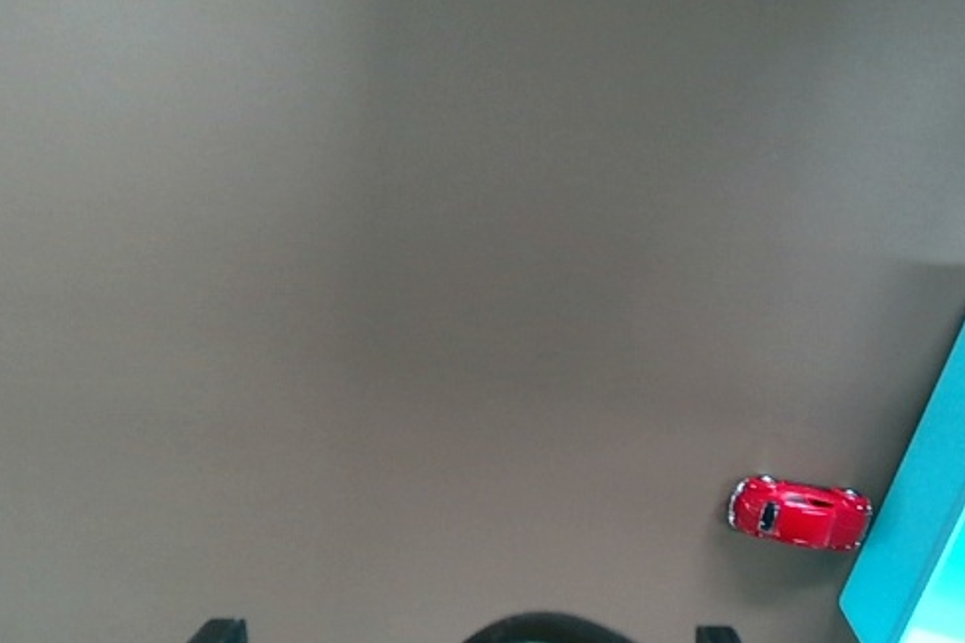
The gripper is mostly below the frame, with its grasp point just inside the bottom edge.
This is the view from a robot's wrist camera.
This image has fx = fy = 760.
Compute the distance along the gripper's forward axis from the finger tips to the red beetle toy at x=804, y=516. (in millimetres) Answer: 362 mm
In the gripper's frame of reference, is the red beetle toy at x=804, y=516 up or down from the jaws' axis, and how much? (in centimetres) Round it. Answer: down: 9 cm
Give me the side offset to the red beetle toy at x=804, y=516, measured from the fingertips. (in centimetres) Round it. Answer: right: 21 cm
